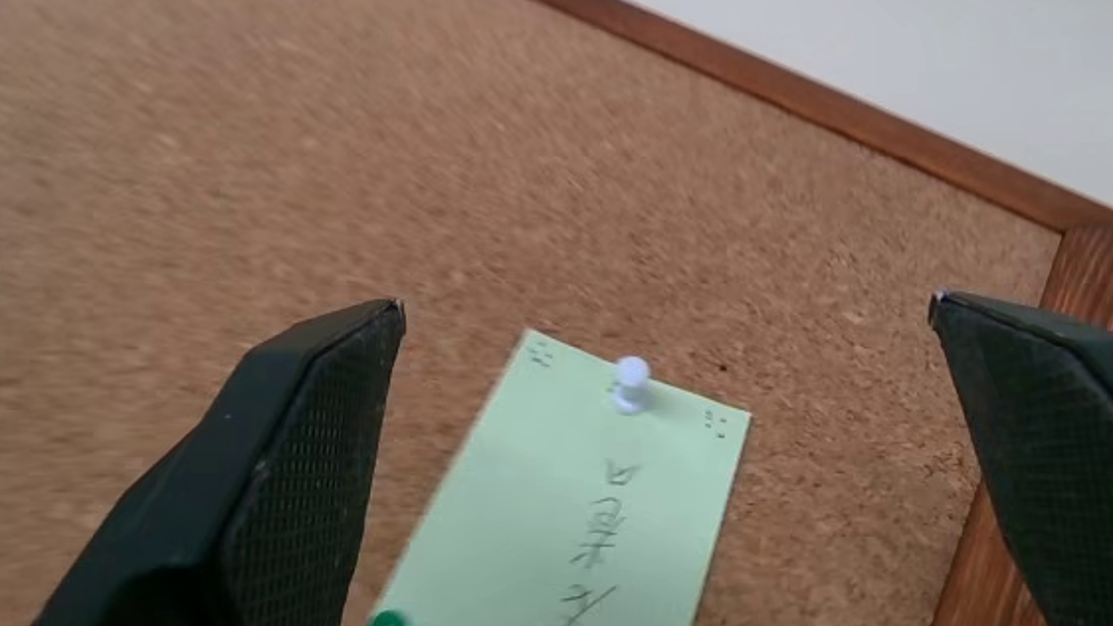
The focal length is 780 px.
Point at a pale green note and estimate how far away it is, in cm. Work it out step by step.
Position in the image: (549, 577)
Edge pixels: (431, 510), (693, 611)
Span in the image = √((693 - 431)² + (611 - 510)²) = 281 px
Physical span ≈ 5.0 cm
Depth = focal length · physical span / span in the image = 780 · 5.0 / 281 = 13.9 cm
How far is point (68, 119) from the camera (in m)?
0.21
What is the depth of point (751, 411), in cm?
16.5
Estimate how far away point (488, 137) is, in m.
0.21
